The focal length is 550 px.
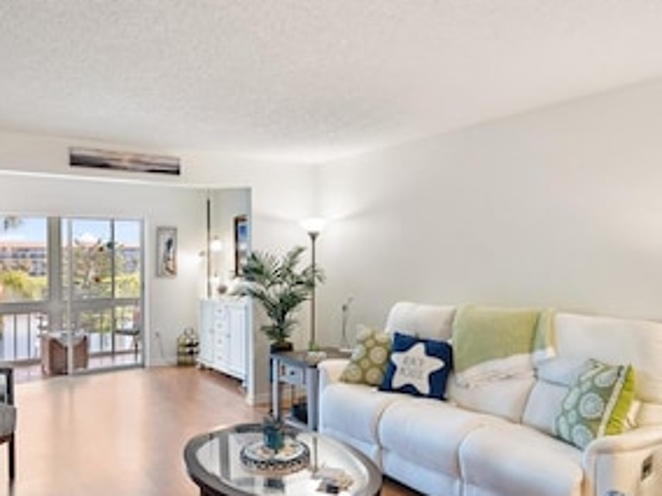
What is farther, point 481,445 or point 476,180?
point 476,180

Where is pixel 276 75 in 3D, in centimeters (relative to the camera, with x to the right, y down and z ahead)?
(-29, -87, 294)

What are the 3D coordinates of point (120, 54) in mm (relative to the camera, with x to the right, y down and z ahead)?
(-980, -878, 2606)

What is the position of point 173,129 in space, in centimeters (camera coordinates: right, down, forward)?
(-115, -84, 406)

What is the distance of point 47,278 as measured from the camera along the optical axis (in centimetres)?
674

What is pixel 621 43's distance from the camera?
2.59 metres

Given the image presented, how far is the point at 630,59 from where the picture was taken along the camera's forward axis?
2807mm

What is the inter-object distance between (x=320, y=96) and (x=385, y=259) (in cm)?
187

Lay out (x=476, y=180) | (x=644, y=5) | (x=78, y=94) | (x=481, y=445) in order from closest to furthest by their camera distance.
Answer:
1. (x=644, y=5)
2. (x=481, y=445)
3. (x=78, y=94)
4. (x=476, y=180)

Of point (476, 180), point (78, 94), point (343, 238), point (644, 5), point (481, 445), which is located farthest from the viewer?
point (343, 238)

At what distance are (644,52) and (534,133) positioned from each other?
1.00m

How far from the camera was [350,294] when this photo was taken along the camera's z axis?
5.19 metres

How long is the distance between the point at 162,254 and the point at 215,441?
493 cm

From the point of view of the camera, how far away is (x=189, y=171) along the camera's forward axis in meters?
4.90

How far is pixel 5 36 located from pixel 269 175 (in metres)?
3.10

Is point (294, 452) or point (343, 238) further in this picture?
point (343, 238)

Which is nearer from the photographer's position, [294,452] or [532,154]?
[294,452]

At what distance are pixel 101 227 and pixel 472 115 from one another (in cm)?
502

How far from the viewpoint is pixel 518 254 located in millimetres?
3749

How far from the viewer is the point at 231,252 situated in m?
6.98

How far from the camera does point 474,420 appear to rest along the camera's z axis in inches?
116

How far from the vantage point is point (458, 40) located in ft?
8.25

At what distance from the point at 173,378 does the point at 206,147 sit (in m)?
2.93
